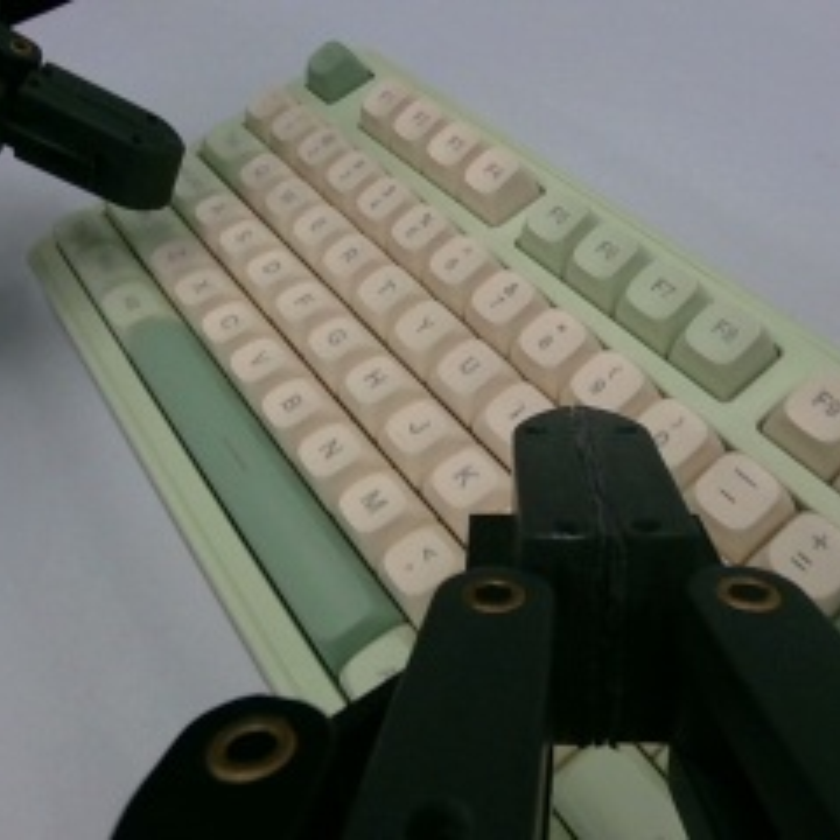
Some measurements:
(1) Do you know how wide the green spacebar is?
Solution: 1.6 cm
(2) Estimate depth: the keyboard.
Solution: 20.5 cm
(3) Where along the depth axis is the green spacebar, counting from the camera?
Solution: 15.9 cm
